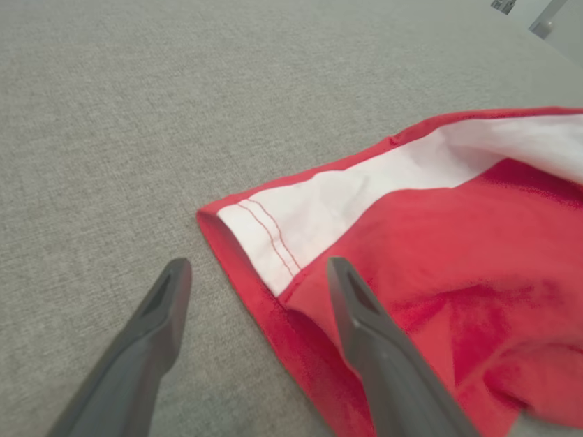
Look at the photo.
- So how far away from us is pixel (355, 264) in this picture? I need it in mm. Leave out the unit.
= 134
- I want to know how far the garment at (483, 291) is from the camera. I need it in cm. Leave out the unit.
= 12.6
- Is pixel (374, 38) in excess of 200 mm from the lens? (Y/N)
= Y
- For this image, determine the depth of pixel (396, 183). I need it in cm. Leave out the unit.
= 16.8
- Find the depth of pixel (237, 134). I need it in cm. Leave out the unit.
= 18.6
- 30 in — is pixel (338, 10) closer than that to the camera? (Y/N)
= Y
